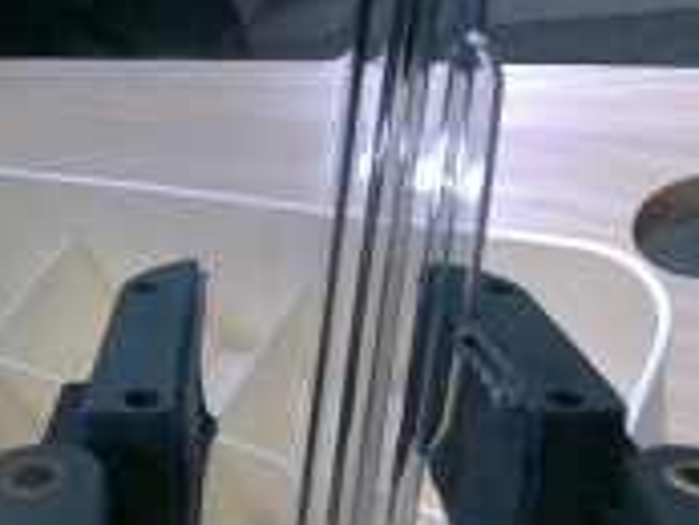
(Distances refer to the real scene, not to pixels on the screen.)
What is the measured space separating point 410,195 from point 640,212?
25.7cm

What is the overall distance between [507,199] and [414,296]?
266mm

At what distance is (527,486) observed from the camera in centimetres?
7.8

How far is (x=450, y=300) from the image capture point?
0.095 meters

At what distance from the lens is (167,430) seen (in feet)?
0.236

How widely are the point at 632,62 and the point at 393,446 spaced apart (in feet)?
4.752

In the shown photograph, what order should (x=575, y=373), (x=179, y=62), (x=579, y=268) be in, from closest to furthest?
(x=575, y=373) < (x=179, y=62) < (x=579, y=268)

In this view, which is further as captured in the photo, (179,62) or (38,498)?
(179,62)

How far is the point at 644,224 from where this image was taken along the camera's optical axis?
331 mm

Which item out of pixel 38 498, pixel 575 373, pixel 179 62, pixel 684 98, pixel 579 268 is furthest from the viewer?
pixel 684 98

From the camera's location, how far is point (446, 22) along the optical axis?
3.59 inches

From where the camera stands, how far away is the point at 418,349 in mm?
94

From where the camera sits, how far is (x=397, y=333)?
93 mm

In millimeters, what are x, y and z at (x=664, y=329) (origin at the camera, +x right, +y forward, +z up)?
(69, 204, -15)

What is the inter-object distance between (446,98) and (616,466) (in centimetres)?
3.9

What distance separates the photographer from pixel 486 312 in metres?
0.096

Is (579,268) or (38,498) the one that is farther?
(579,268)

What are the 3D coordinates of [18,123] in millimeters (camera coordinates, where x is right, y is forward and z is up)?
(-69, 176, 29)

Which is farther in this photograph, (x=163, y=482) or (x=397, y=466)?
(x=397, y=466)

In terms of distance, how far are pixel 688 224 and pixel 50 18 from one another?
0.799 feet

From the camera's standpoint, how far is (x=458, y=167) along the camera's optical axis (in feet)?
0.307

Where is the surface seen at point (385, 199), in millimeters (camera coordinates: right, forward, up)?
(3, 91, 6)
